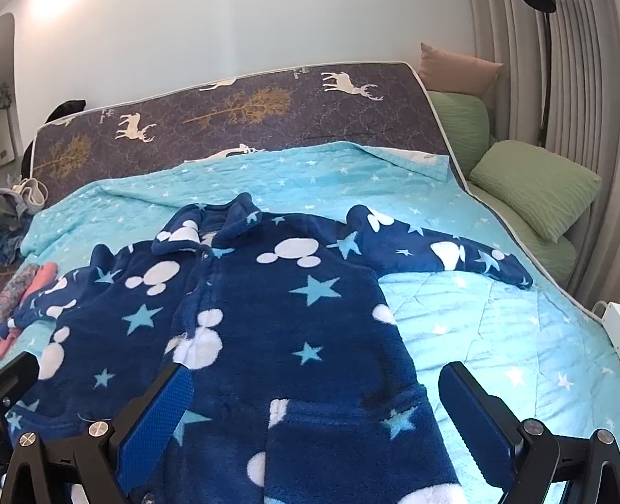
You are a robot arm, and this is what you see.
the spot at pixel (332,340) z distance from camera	11 inches
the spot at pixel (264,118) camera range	42 inches
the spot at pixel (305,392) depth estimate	9 inches
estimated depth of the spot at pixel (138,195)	35 inches
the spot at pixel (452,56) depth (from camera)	39 inches
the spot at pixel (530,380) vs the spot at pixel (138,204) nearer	the spot at pixel (530,380)
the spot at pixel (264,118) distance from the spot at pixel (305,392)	42 inches
